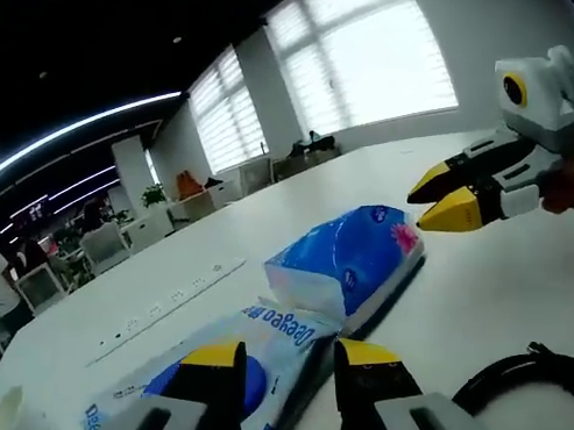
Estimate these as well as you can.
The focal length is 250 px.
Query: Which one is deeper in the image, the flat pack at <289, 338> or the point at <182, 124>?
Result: The point at <182, 124> is farther.
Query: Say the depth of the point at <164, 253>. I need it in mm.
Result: Somewhere near 624 millimetres.
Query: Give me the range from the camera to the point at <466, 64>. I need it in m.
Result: The depth is 1.303 metres.
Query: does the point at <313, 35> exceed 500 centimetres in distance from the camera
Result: No.
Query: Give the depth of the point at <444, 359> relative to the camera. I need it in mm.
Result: Close to 114 millimetres.
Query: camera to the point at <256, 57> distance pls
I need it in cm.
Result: I'd say 297.4 centimetres.
